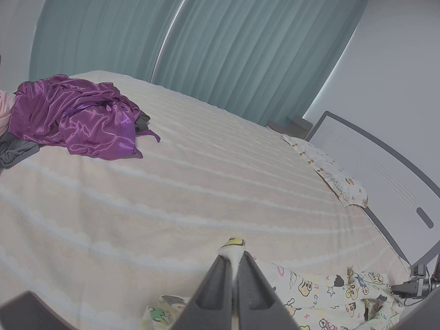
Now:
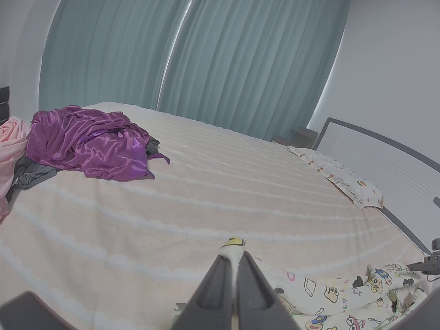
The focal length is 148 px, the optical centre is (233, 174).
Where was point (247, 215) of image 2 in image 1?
[236, 204]
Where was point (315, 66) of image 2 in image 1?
[321, 57]
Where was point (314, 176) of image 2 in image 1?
[305, 168]
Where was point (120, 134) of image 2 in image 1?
[108, 107]
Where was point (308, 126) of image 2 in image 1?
[304, 117]
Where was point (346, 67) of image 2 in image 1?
[352, 64]
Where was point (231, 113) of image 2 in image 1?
[228, 94]
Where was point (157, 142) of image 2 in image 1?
[148, 117]
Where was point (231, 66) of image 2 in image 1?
[233, 44]
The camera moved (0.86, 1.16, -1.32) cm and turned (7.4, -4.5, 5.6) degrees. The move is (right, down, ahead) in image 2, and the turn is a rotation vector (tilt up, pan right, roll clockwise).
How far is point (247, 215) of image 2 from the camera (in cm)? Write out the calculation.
Match in image 1: (236, 204)
Lens distortion: small
Without the rotation = (236, 204) rotated by (-7.4, 4.5, -5.6) degrees = (252, 224)
Shift in y = 224 - 215 = 9 px, too small to triangulate
Depth: about 31.1 cm
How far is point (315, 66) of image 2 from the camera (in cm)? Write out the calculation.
Match in image 1: (321, 57)
Lens distortion: too large to triangulate
Depth: about 128.9 cm
